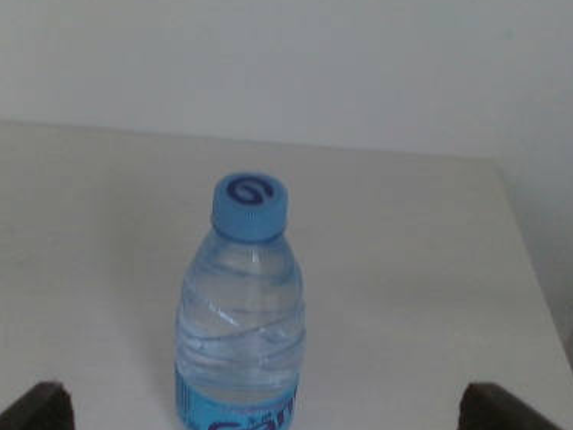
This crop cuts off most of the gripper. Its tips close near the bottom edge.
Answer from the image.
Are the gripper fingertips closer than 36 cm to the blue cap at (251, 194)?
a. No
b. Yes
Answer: b.
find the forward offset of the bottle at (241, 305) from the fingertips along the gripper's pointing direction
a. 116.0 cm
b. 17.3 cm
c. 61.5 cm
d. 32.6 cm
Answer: b.
